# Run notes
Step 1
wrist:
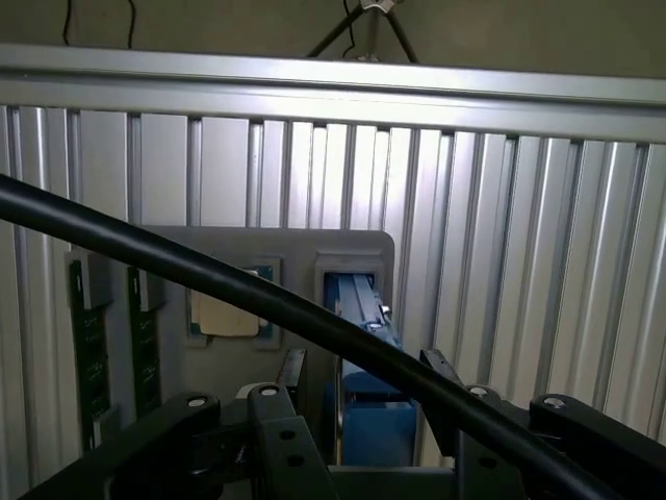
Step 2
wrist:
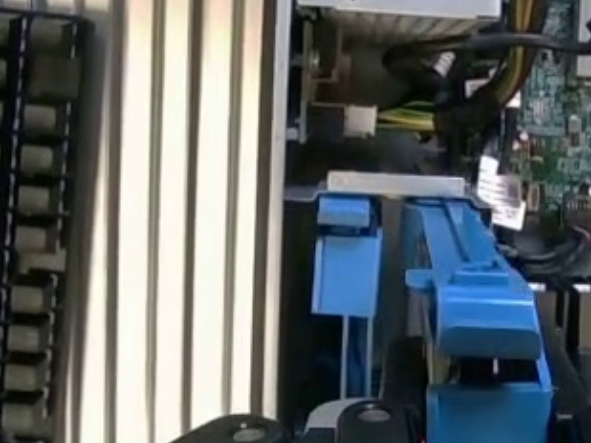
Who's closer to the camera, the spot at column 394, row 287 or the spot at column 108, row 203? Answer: the spot at column 394, row 287
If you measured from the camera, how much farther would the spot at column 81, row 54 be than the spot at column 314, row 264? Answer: about 137 millimeters
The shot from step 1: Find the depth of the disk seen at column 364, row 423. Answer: about 107 millimeters
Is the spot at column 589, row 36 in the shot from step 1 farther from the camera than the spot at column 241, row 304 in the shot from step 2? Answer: yes
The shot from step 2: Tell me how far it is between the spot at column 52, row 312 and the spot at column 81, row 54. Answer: about 129 millimeters
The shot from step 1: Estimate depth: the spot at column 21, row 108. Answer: about 260 millimeters
